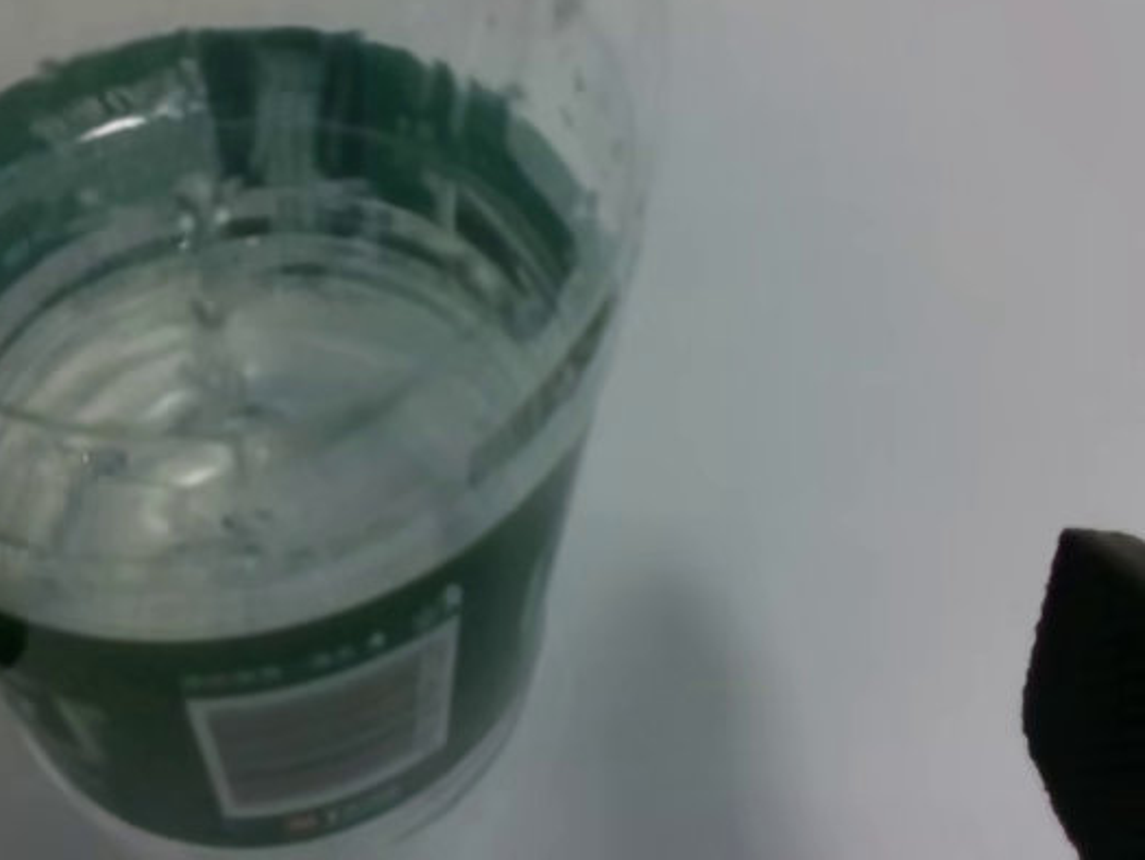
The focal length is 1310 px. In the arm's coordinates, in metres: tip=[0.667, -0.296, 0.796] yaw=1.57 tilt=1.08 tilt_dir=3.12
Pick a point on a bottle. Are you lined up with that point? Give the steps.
Bottle: pixel (297, 673)
Where the gripper would land if it went straight down: (493, 682)
Offset right in the picture ≈ -0.016 m
Offset up in the picture ≈ -0.012 m
Picture right, in the arm's axes = (cos(yaw), sin(yaw)) = (cos(1.57), sin(1.57)) = (0.001, 1.000)
Picture up, in the arm's axes = (-sin(yaw), cos(yaw)) = (-1.000, 0.001)
Move = offset right × picture right + offset up × picture up = -0.016 × (0.001, 1.000) + (-0.012) × (-1.000, 0.001) = (0.012, -0.016) m
Target = tip + move = (0.667, -0.296) + (0.012, -0.016) = (0.679, -0.312) m
Length of the move = √(0.012² + (-0.016)²) = 0.02000 m
Lined up (within 0.02 m)? 0.02000 ≥ 0.02, so no
